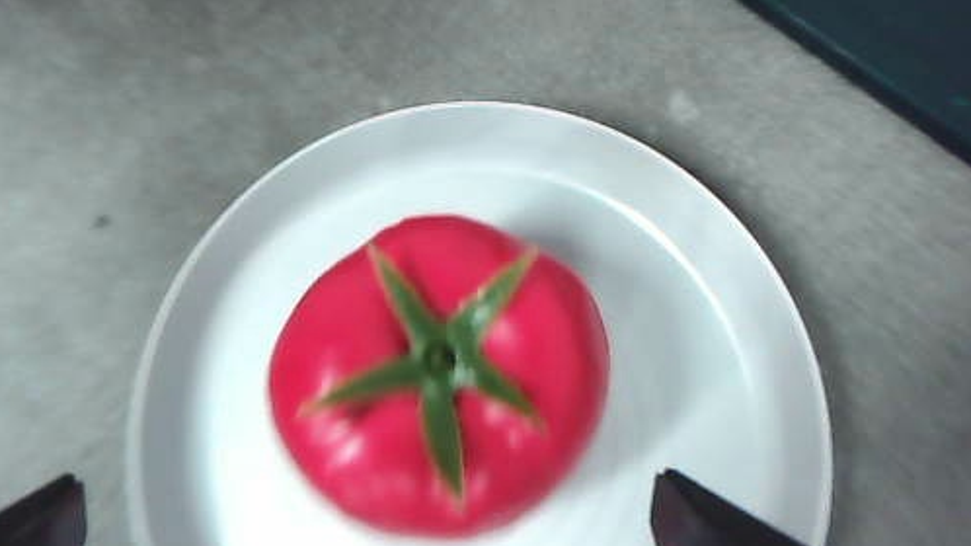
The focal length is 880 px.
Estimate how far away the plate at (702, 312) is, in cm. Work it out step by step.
Actual span ≈ 18.7 cm
Opposite edges: (127, 430), (829, 430)
Span in the image = 829 − 127 = 702 px
Depth = focal length × actual span / span in the image = 880 × 18.7 / 702 = 23.4 cm
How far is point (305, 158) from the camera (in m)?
0.26
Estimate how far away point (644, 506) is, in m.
0.23
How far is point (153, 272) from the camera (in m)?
0.29
